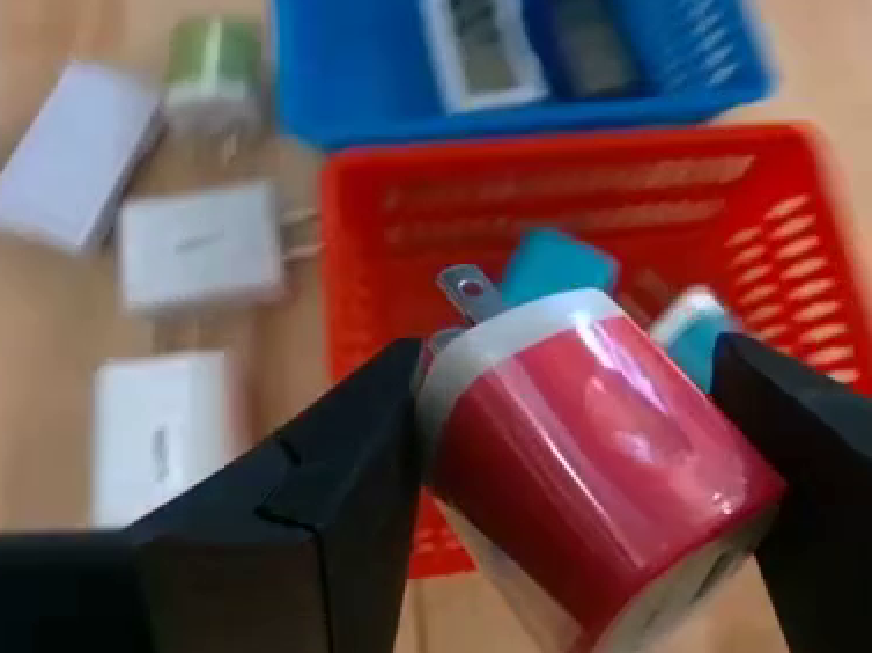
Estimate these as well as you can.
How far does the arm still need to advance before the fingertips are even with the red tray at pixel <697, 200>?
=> 6.0 in.
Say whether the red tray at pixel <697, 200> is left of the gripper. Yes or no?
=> No.
